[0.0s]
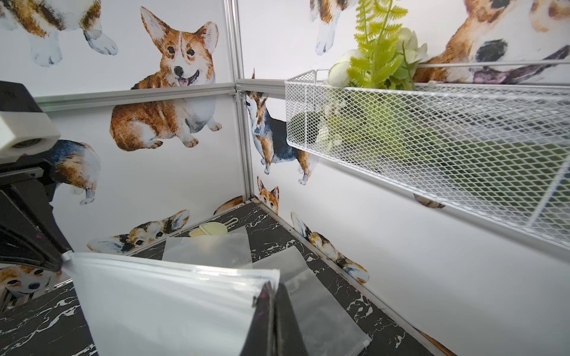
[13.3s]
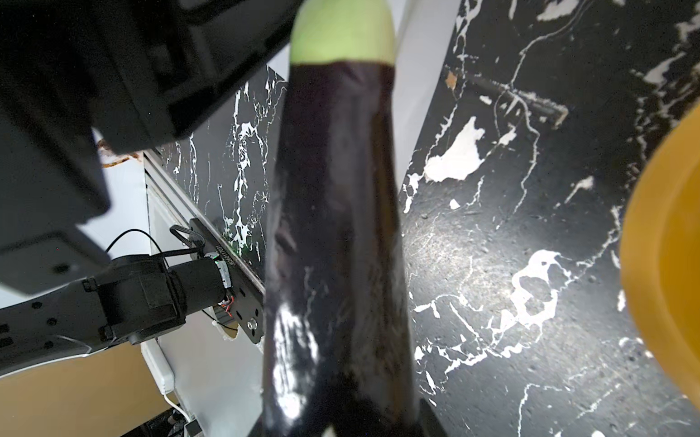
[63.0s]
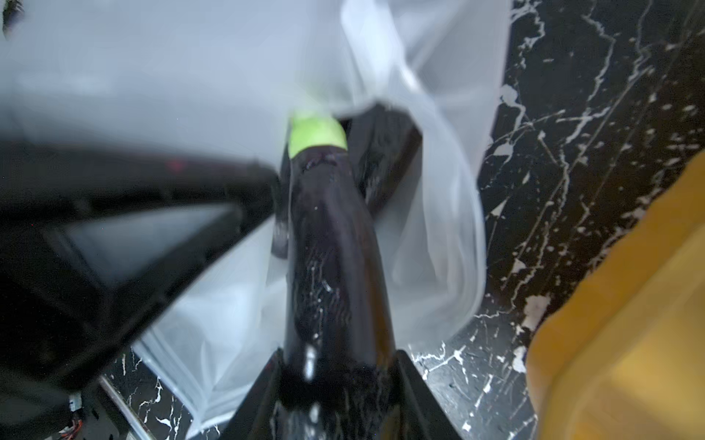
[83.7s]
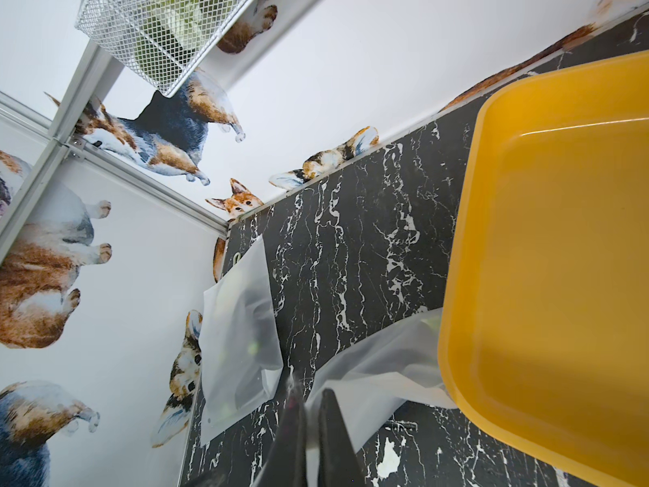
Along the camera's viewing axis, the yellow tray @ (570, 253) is twenty-nine centimetres out.
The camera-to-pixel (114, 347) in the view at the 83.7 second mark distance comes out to fifty-seven centimetres.
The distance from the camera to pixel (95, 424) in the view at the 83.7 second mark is fifty-two centimetres.
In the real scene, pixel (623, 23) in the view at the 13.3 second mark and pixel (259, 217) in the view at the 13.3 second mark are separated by thirty-one centimetres, point to point.
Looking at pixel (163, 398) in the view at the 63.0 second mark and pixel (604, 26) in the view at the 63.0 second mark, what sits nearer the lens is pixel (604, 26) in the view at the 63.0 second mark.
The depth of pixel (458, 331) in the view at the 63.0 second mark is fifteen centimetres.
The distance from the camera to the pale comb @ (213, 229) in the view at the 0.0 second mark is sixty-seven centimetres.
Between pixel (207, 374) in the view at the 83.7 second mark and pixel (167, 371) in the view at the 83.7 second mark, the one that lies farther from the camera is pixel (167, 371) in the view at the 83.7 second mark.
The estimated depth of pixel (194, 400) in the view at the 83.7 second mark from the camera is sixty-six centimetres.
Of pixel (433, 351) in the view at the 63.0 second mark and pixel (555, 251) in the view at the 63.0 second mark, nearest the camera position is pixel (555, 251) in the view at the 63.0 second mark.
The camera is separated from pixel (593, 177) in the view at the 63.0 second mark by thirteen centimetres.
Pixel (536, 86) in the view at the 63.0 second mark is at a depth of fourteen centimetres.
